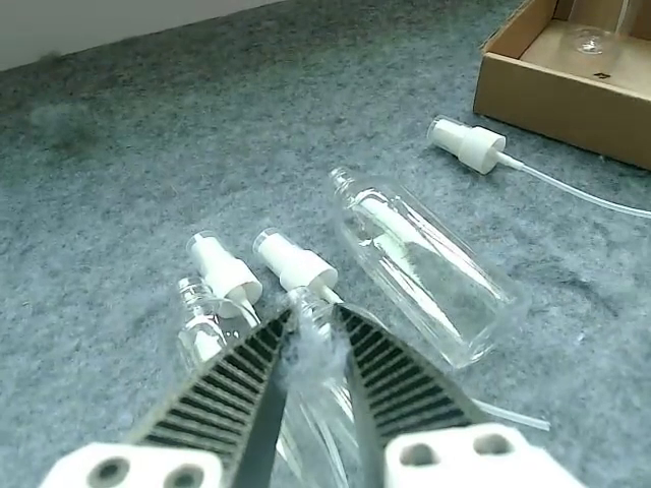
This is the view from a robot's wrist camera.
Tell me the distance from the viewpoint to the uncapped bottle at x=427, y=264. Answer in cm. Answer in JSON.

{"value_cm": 23.0}

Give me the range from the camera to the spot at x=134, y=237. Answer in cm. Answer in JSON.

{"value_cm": 25.6}

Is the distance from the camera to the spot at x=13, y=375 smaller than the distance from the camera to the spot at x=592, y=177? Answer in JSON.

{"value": true}

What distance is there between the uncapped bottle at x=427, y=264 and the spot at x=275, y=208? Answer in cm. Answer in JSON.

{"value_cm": 9.2}

